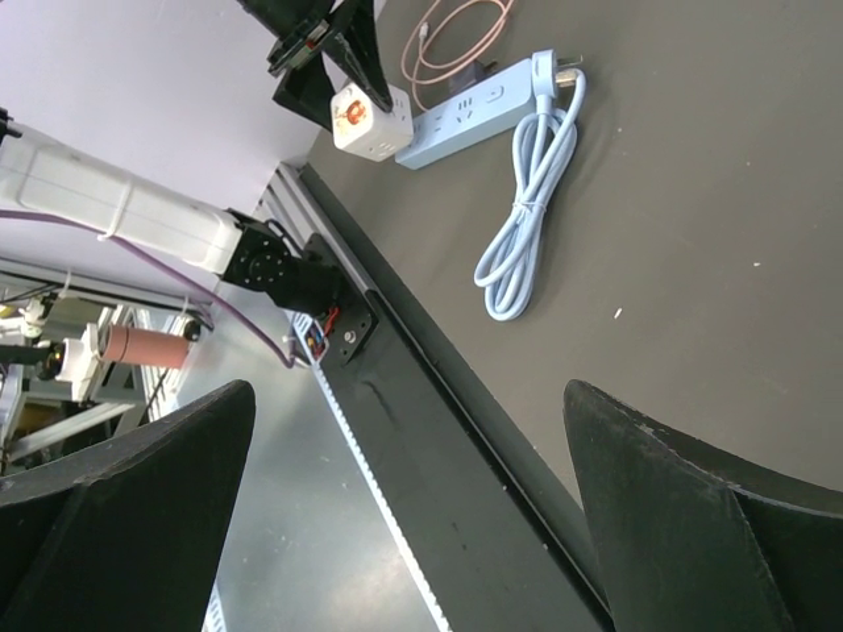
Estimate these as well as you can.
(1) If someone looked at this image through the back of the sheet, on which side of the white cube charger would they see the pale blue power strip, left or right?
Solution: left
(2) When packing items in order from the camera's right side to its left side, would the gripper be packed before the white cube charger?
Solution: yes
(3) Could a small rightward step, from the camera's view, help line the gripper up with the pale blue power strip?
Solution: yes
